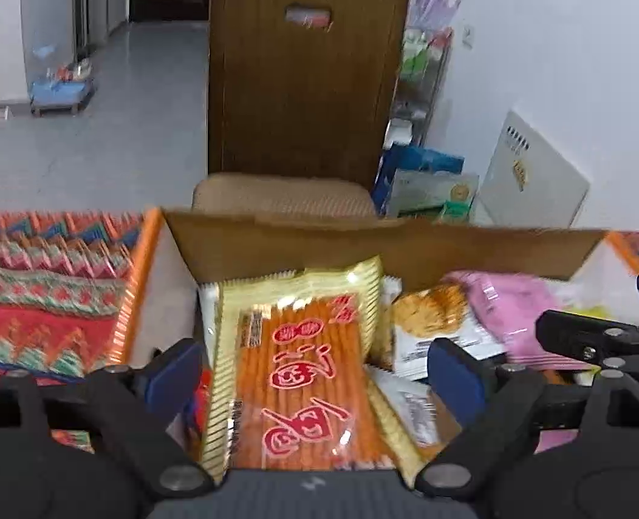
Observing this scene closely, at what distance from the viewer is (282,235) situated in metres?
0.270

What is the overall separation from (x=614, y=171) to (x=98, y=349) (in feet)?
3.354

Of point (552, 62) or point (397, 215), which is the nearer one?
point (552, 62)

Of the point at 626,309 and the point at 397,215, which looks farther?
the point at 397,215

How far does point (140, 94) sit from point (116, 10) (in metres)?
1.767

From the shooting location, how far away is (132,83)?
249.9 cm

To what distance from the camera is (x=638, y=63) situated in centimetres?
73.2

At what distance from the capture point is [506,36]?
3.980ft

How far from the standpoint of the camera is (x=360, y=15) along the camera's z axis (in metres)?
0.794

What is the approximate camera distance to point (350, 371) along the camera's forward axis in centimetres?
19.8

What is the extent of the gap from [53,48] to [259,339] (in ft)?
9.257

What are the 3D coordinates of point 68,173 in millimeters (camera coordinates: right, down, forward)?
(-1057, -352, 1686)

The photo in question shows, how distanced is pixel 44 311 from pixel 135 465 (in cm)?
24.6

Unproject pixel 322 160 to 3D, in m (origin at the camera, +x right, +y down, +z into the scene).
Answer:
(0.007, -0.208, 0.942)

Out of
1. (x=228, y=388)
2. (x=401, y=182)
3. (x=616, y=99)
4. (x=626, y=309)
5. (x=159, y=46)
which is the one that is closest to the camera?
(x=228, y=388)

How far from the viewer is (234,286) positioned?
0.889 ft

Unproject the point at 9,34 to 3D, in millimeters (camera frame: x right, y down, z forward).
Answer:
(-1609, -1139, 1727)

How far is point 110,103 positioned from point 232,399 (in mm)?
2511

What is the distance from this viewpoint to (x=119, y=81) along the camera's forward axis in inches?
98.60

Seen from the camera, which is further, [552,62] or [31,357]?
[552,62]

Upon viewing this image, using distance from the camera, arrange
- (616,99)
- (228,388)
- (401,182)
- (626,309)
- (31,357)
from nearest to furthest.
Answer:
1. (228,388)
2. (31,357)
3. (626,309)
4. (616,99)
5. (401,182)

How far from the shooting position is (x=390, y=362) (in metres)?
0.249

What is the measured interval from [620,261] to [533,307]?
3.87 inches
